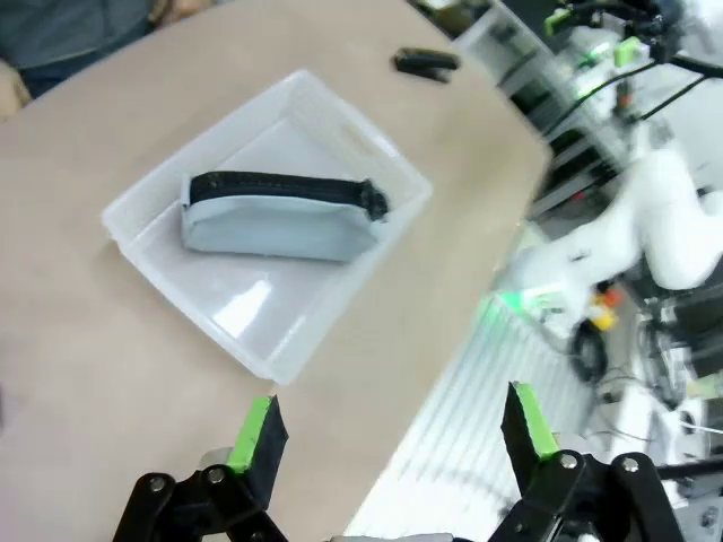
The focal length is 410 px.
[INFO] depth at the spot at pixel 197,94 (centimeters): 44.2
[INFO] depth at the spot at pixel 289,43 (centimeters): 53.9
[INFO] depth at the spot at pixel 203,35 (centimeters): 47.2
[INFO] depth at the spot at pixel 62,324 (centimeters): 30.7
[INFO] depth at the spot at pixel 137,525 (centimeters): 7.3
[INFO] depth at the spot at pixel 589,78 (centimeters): 146.0
